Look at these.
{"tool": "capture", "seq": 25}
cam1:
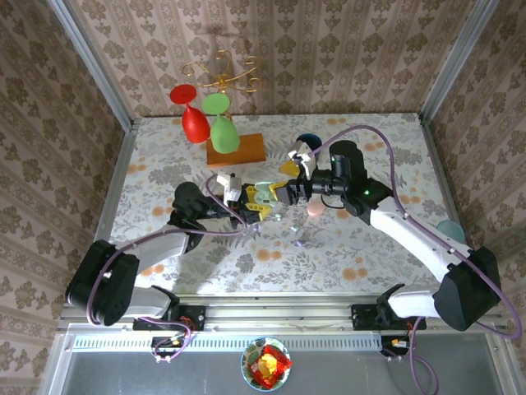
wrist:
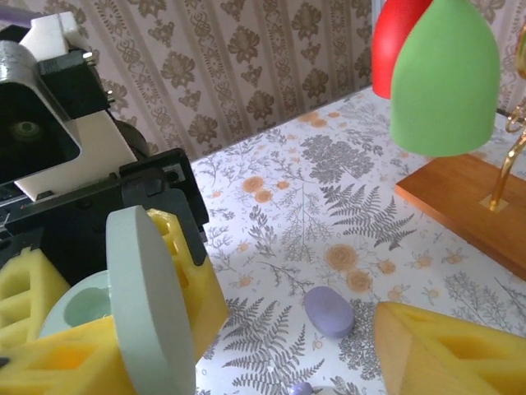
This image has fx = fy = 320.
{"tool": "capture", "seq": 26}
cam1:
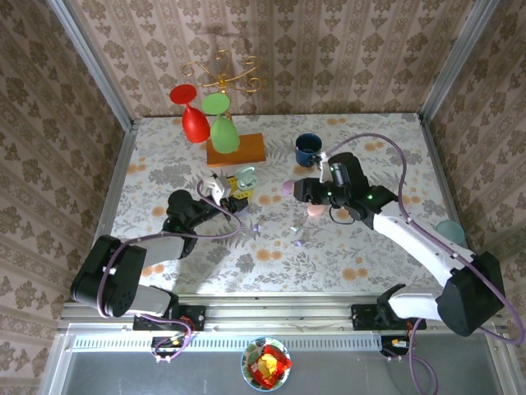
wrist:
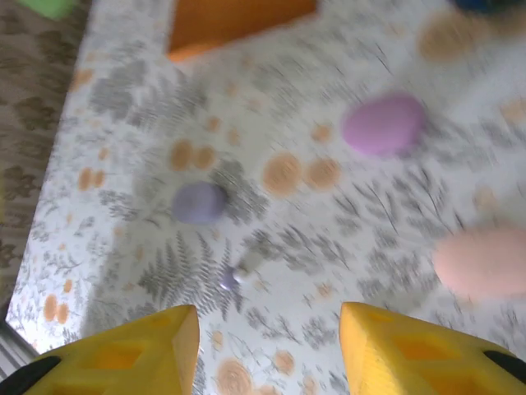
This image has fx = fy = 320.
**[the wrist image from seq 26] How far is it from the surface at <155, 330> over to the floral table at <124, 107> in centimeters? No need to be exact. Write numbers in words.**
forty-eight centimetres

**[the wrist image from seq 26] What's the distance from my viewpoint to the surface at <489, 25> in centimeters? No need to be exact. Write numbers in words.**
twenty-three centimetres

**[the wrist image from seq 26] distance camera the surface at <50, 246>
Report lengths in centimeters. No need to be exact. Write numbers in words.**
fifty-two centimetres

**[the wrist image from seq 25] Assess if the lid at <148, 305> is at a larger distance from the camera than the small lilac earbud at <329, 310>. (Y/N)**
N

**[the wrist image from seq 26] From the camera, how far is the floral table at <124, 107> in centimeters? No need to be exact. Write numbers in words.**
forty-eight centimetres

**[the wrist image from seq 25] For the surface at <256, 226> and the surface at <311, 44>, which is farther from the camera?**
the surface at <311, 44>

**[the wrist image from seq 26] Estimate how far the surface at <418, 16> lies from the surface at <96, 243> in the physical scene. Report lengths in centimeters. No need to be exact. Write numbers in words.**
forty-six centimetres

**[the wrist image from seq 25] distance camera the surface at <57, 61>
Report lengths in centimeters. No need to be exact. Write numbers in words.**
eleven centimetres

